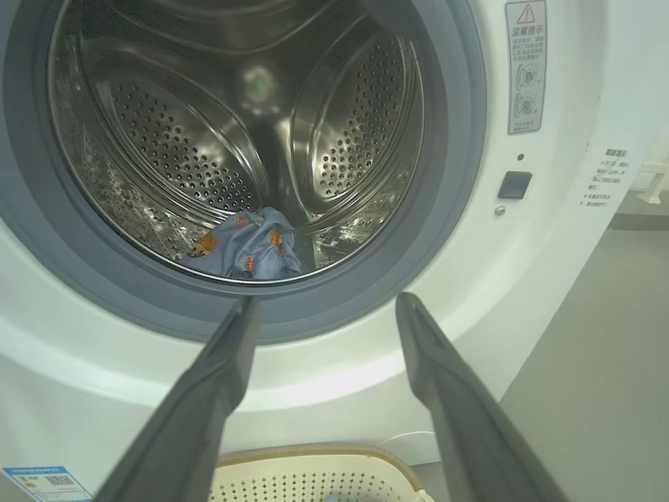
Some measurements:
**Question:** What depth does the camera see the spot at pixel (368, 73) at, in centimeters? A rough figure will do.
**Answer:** Approximately 48 centimeters.

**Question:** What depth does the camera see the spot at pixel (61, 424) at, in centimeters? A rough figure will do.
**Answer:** Approximately 30 centimeters.

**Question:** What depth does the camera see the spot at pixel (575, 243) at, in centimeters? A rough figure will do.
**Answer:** Approximately 28 centimeters.

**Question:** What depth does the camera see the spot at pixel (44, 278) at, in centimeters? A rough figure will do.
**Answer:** Approximately 24 centimeters.

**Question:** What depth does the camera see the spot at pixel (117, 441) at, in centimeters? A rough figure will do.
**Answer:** Approximately 33 centimeters.

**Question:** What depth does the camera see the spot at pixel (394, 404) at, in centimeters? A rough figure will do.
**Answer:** Approximately 38 centimeters.

